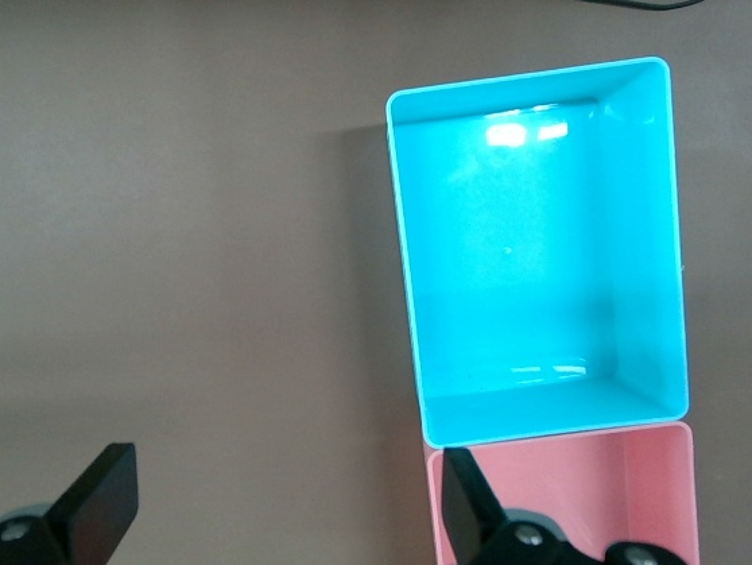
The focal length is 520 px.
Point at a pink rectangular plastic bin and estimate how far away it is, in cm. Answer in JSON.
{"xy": [619, 483], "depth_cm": 56.2}
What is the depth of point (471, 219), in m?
0.547
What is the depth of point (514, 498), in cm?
56.7
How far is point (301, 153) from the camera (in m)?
0.544
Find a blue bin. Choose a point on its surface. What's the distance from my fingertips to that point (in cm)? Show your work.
Where the fingertips would meet: at (293, 459), depth ≈ 16.4 cm
Blue bin: at (535, 178), depth ≈ 54.1 cm
Forward = object depth − fingertip depth = 54.1 − 16.4 = 37.7 cm
Right of the fingertips ≈ 22.7 cm
Down from the fingertips ≈ -15.4 cm
Straight-line distance = √(forward² + right² + down²) = √(37.7² + 22.7² + (-15.4)²) = 46.6 cm
